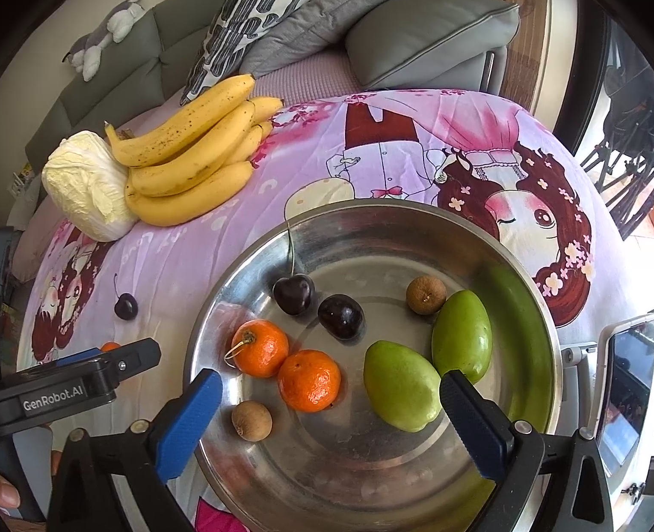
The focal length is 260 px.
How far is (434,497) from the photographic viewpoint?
0.10m

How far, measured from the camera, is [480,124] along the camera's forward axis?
0.25 metres

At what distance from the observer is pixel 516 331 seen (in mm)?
133

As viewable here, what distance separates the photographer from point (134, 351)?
0.12m

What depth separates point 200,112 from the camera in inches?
8.27

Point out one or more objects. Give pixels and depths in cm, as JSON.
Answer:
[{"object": "steel bowl", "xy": [534, 300], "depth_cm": 12.3}]

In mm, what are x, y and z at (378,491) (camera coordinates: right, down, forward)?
(32, 137, 115)

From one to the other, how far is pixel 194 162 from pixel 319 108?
19.8cm

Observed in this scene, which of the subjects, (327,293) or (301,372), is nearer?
(301,372)

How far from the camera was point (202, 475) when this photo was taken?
131mm

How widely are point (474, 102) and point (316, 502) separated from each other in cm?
47.0

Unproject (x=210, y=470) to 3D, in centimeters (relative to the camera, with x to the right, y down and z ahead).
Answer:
(-7.2, 12.1, 11.0)

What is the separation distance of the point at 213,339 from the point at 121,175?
258 mm

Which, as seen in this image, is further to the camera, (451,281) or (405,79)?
(405,79)

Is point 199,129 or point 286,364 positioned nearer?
point 286,364

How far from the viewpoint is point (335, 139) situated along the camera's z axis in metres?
0.28

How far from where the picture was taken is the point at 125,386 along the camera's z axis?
0.596ft

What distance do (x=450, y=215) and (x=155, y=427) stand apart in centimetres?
19.2
